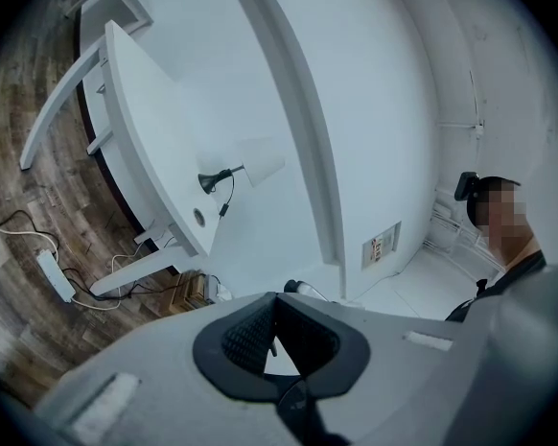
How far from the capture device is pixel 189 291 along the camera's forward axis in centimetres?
84.0

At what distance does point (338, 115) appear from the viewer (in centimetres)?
69.6

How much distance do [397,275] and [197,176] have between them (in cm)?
240.0

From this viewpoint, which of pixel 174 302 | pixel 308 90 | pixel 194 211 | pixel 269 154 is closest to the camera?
pixel 194 211

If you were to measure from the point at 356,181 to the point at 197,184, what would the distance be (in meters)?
0.939

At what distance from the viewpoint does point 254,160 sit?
0.508 metres

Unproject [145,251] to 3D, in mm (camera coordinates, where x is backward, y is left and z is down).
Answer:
(-807, 963, 212)

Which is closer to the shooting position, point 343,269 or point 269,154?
point 269,154

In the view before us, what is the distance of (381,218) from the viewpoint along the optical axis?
1.126m

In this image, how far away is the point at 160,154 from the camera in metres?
0.290

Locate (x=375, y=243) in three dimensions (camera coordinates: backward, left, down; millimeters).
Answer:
(-1300, -960, 201)

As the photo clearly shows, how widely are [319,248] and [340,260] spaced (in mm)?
256

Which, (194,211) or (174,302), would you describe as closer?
(194,211)

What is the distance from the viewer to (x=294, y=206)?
103.6 centimetres

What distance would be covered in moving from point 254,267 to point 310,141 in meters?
1.036

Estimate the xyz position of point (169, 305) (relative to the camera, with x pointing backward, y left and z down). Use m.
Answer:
(-0.742, 0.723, 0.553)

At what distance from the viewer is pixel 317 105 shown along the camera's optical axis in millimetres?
674

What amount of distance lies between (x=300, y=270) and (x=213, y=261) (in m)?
0.779

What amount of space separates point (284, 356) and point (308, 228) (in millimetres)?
1394

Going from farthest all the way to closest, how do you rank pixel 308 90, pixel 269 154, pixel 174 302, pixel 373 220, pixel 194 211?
1. pixel 373 220
2. pixel 174 302
3. pixel 308 90
4. pixel 269 154
5. pixel 194 211

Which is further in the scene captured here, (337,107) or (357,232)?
(357,232)

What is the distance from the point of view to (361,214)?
1039mm

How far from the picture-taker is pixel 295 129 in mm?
816
